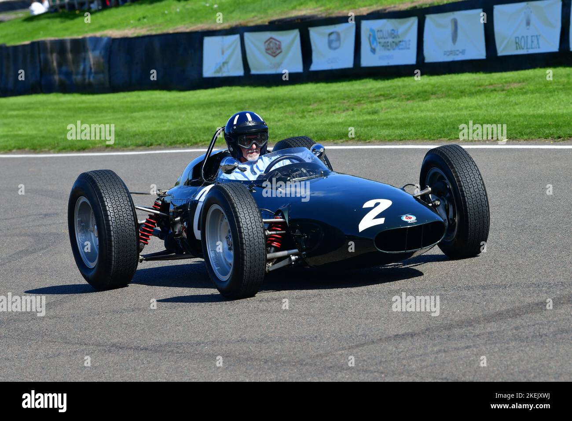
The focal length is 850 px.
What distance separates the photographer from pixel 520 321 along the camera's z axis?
212 inches

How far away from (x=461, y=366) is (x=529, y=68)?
1736 cm

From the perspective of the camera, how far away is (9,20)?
199 feet

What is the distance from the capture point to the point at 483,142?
47.1 ft

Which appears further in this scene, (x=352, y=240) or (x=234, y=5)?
(x=234, y=5)

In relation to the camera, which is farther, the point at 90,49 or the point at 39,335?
the point at 90,49

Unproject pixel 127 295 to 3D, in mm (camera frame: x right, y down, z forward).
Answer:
(-1358, 727, 7293)

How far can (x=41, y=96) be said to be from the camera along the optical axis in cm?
3081

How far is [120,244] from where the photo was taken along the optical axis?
7.34 meters

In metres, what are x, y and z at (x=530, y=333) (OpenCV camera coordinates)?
(1.48, 0.74, 5.13)

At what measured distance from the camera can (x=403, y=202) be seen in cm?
658

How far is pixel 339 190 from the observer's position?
688cm

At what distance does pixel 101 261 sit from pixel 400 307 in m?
2.79

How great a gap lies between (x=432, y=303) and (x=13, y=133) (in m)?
18.9

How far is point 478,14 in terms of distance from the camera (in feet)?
67.5

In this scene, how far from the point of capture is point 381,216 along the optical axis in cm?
641

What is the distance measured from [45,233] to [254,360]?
6.01 m

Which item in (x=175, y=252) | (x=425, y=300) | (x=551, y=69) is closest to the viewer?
(x=425, y=300)

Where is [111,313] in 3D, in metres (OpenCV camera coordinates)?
(-1.36, 0.81, 6.64)

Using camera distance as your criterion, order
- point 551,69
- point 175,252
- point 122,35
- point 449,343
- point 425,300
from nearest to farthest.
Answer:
point 449,343, point 425,300, point 175,252, point 551,69, point 122,35

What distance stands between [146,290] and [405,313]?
8.61 ft

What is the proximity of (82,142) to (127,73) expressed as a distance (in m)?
10.4

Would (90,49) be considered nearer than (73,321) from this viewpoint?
No
